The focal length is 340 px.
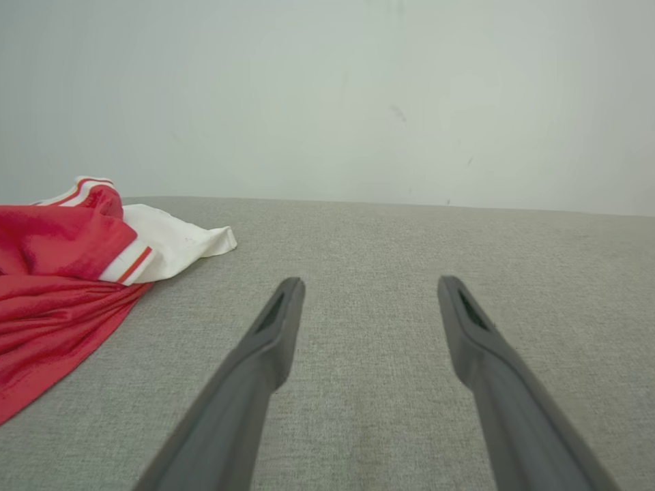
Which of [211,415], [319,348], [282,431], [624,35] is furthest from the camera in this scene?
[624,35]

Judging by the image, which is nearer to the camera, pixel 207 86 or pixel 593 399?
pixel 593 399

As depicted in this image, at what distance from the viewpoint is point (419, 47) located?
0.564 meters

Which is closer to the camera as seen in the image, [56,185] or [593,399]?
[593,399]

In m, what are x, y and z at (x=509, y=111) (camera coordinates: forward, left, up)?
(0.614, -0.350, 0.260)

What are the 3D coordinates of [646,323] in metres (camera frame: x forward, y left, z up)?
(0.238, -0.250, -0.062)

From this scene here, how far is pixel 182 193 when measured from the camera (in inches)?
28.63

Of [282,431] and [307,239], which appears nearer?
[282,431]

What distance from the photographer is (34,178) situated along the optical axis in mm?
722

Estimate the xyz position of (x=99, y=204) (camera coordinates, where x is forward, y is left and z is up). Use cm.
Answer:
(24.9, 15.9, 2.9)

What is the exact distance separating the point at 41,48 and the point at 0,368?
2.134 ft

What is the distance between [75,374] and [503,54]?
0.717 metres

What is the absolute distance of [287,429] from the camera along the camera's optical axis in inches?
7.14

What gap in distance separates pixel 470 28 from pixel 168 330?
635mm

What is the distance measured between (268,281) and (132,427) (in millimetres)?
127

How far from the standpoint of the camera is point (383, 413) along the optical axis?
186mm

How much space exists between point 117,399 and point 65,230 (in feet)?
0.425

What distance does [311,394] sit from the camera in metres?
0.196

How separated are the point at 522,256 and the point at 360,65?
447mm

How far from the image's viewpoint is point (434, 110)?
619mm

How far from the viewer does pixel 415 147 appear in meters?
0.658

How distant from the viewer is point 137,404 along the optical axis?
196mm

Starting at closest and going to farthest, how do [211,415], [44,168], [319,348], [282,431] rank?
[211,415]
[282,431]
[319,348]
[44,168]
